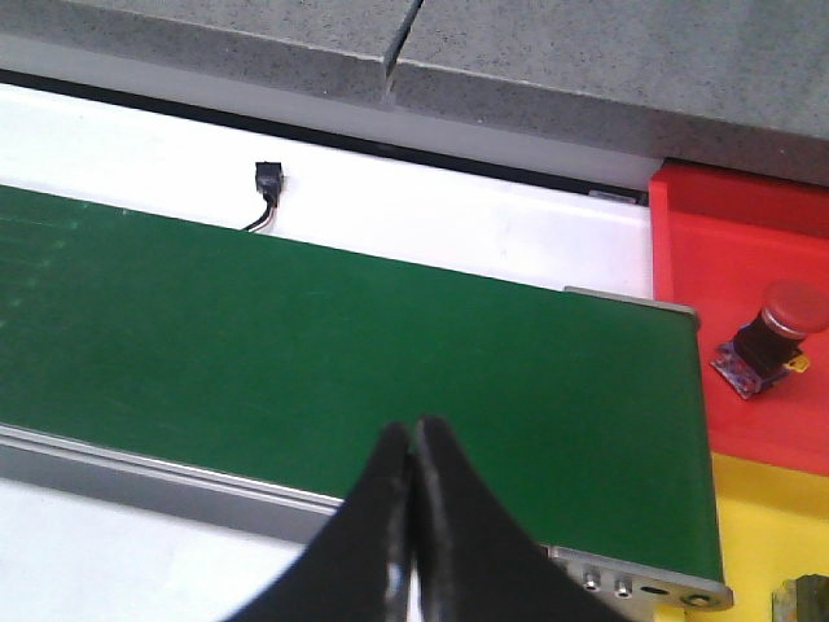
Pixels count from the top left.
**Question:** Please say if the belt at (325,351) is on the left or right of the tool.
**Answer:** left

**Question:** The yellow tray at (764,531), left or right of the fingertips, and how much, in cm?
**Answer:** 19.2 centimetres right

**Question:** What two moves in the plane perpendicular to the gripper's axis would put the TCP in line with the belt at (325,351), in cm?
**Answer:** 4.9 centimetres left, then 7.4 centimetres down

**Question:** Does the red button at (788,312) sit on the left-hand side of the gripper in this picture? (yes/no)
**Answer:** no

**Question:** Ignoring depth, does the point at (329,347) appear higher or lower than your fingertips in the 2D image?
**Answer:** higher

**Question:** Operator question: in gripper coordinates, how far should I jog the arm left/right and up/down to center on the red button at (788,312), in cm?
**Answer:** 20.9 centimetres right, then 6.6 centimetres down

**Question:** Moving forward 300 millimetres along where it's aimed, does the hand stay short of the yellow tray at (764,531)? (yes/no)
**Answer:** no

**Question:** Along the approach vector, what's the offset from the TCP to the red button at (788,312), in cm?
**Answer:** 24.2 centimetres

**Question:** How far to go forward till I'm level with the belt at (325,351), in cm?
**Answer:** 20.4 centimetres

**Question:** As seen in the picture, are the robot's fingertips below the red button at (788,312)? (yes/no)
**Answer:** yes

